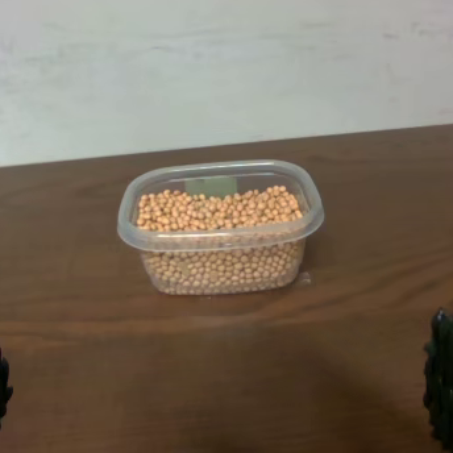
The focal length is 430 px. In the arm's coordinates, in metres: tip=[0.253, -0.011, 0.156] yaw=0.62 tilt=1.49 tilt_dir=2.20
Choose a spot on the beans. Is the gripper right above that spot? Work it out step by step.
Beans: at (217, 215)
Spot straight below the gripper: below the image
Gap right in the image ~ -0.002 m
Gap up in the image ~ 0.254 m
Image right, in the arm's axes = (cos(yaw), sin(yaw)) = (cos(0.62), sin(0.62)) = (0.814, 0.581)
Image up, in the arm's axes = (-sin(yaw), cos(yaw)) = (-0.581, 0.814)
Move = gap right * image right + gap up * image up = -0.002 * (0.814, 0.581) + 0.254 * (-0.581, 0.814) = (-0.149, 0.206) m
New position = tip + move = (0.253, -0.011) + (-0.149, 0.206) = (0.104, 0.195) m
Distance to move = sqrt((-0.149)**2 + 0.206**2) = 0.254 m
Lined up (within 0.02 m)? 0.254 >= 0.02, so no
